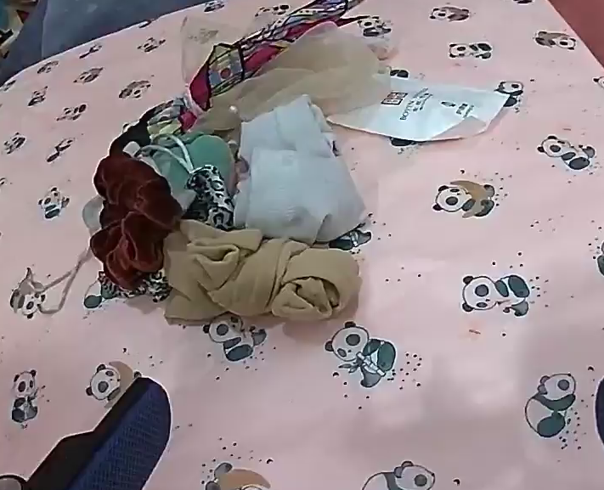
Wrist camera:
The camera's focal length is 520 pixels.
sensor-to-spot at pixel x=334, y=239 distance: 29.1 centimeters
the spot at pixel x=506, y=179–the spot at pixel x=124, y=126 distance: 32.1 centimeters
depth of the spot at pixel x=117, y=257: 28.1 centimeters
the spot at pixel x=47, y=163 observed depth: 43.6 centimeters
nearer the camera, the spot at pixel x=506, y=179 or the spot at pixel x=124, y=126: The spot at pixel x=506, y=179
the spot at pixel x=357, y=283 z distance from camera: 27.5 centimeters
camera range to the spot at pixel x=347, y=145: 34.9 centimeters
